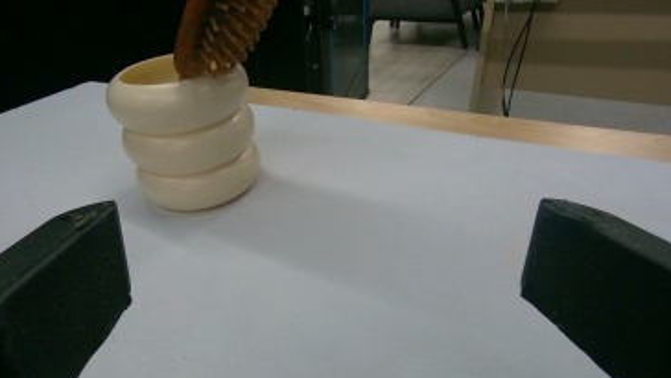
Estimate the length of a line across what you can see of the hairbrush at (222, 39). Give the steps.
Physical span ≈ 5.4 cm
Edges: (176, 39), (258, 39)
Span in the image = 258 - 176 = 82 px
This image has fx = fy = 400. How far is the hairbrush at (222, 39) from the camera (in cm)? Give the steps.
Distance = focal length × physical span / span in the image = 400 × 5.4 / 82 = 26.3 cm
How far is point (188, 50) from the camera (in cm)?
25.0
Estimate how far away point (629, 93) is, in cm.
115.9
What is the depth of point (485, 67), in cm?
137.9
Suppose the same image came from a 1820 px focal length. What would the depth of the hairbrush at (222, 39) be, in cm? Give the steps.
Distance = focal length × physical span / span in the image = 1820 × 5.4 / 82 = 119.9 cm
